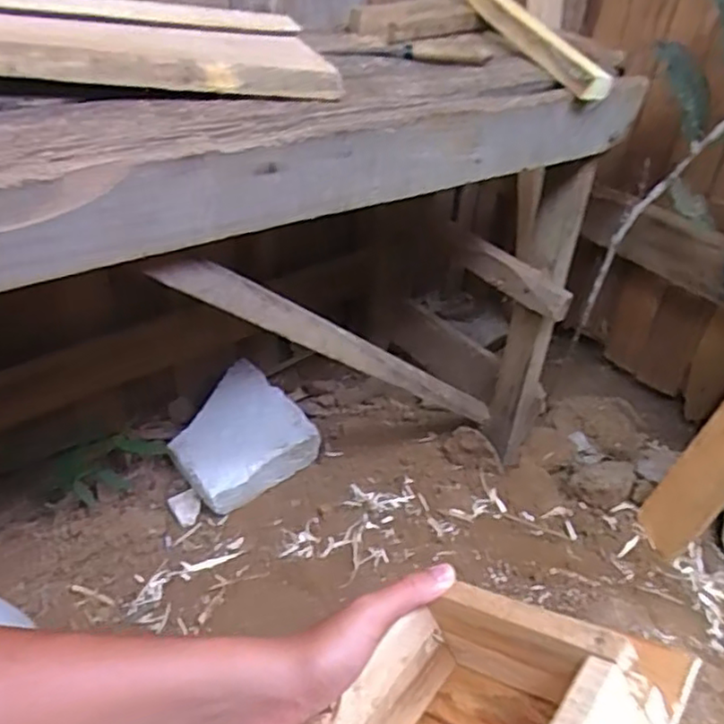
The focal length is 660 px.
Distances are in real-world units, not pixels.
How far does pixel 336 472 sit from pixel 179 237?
2.094 ft

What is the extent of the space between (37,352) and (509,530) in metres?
0.71

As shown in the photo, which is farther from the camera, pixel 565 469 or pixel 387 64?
pixel 565 469

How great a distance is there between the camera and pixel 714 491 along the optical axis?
87.1cm

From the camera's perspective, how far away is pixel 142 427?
109.8cm

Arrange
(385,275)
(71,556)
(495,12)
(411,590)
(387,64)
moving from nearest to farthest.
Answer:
(411,590) → (387,64) → (495,12) → (71,556) → (385,275)

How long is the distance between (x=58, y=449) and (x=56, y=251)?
0.71 metres

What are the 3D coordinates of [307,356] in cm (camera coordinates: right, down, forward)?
(-10.3, -1.1, 125.1)

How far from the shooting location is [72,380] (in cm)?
94.7

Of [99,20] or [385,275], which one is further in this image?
[385,275]

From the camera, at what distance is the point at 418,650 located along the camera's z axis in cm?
41.7

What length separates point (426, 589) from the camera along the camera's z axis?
40.0 cm

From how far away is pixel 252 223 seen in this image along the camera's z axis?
0.53 metres

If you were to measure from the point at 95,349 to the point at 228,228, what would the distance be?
517 millimetres

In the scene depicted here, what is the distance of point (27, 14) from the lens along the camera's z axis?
56.5 cm

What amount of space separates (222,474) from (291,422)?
0.14 meters

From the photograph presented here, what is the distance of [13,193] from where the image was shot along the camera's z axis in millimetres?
408

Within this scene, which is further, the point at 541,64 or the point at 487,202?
the point at 487,202

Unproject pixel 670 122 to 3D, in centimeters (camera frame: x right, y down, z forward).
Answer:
(49.6, -38.5, 105.7)

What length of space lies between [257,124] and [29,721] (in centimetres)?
41.8

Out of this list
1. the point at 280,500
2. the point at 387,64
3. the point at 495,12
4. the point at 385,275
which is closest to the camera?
the point at 387,64

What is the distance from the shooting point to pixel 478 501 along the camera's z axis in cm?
100.6

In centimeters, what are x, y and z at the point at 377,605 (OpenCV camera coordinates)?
(0.9, 14.2, 38.3)
